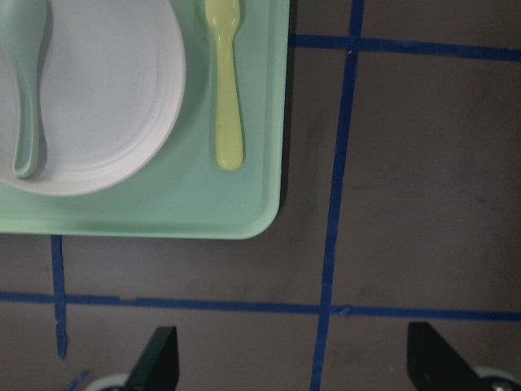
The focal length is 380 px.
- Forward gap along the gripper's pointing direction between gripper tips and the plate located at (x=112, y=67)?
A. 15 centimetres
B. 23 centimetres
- A
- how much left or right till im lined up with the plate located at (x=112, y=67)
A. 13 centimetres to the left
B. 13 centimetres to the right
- A
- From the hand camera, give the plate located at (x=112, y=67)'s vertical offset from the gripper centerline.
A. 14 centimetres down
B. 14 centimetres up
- B
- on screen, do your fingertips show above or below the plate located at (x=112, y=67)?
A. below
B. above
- A
